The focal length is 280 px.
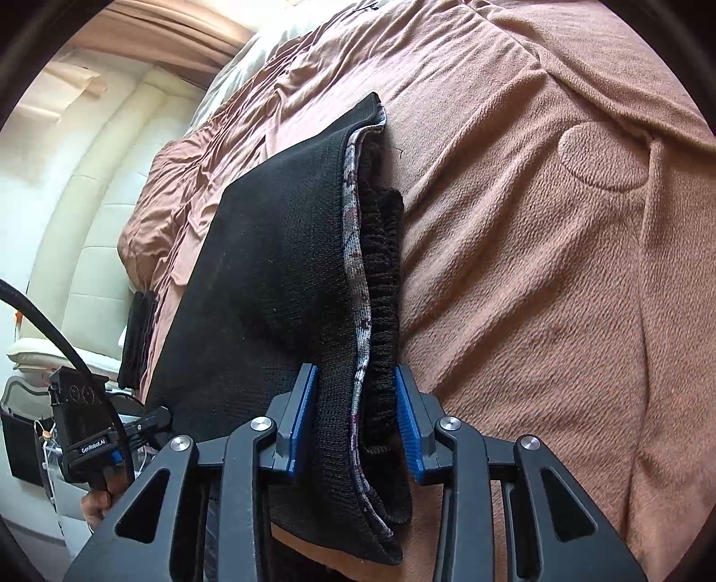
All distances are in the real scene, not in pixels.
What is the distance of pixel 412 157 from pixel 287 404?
0.493ft

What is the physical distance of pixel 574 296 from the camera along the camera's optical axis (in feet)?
0.26

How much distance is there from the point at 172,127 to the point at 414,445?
1.78 meters

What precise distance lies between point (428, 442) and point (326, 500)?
6.7 cm

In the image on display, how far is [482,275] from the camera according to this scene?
0.10m

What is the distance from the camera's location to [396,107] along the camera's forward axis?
0.18 metres

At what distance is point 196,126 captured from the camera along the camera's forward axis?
2.839 feet

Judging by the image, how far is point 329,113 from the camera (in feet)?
0.86

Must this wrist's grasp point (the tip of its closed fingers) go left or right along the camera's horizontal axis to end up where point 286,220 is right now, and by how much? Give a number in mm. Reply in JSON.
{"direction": "left", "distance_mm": 40}

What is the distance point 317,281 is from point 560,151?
136mm

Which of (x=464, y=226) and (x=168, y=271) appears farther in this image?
(x=168, y=271)

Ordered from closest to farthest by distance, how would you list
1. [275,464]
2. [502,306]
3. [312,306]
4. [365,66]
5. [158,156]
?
[275,464]
[502,306]
[312,306]
[365,66]
[158,156]

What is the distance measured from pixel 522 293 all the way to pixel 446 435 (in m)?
0.06

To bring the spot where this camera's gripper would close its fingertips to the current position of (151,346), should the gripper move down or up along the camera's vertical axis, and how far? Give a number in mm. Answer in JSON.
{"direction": "down", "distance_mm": 81}

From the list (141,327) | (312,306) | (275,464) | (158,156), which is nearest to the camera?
(275,464)

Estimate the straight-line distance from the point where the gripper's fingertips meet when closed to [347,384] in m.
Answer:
0.02

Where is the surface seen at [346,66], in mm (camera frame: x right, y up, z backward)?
(-9, 314, -272)

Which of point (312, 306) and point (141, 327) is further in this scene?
point (141, 327)

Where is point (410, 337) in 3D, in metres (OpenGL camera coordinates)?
(0.026, -0.016, -0.123)

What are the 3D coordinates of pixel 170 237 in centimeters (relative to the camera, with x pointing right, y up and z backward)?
(-52.1, 18.2, -65.0)

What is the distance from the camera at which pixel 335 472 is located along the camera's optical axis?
100 mm

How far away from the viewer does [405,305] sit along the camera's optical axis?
0.413 feet

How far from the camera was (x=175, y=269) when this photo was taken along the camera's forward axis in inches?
21.60

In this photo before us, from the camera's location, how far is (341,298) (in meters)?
0.12

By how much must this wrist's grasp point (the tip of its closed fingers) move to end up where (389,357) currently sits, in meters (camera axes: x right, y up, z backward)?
(0.014, 0.013, 0.016)

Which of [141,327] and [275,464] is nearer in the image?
[275,464]
